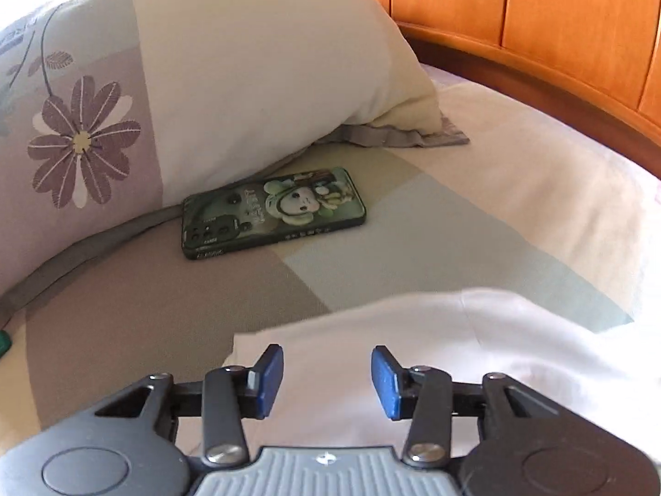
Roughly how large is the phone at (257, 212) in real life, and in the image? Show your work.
Physical size ≈ 15.9 cm
Opposite edges: (182, 228), (357, 192)
Size in the image = √((357 − 182)² + (228 − 192)²) = 179 px
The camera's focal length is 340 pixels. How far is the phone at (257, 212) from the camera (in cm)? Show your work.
Depth = focal length × physical size / size in the image = 340 × 15.9 / 179 = 30.2 cm
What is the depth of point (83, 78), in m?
0.19
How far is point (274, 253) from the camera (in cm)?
27.1
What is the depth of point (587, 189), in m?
0.30
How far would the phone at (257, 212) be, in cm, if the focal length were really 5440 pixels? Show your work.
Depth = focal length × physical size / size in the image = 5440 × 15.9 / 179 = 483.2 cm
